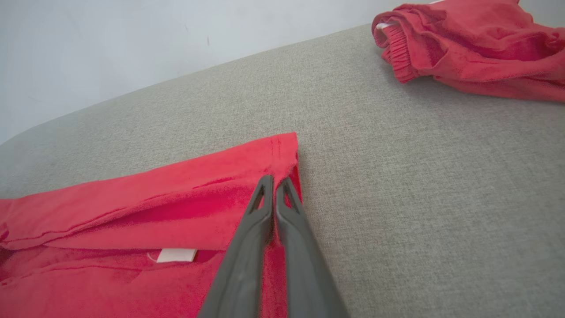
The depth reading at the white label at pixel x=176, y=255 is 5.4 inches.
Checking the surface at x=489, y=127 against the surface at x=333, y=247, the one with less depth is the surface at x=333, y=247.
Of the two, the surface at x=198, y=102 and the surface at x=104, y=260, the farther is the surface at x=198, y=102.
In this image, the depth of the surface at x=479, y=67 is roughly 5.7 inches.
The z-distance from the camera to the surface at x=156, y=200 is 6.1 inches.
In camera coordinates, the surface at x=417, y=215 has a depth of 5.0 inches.
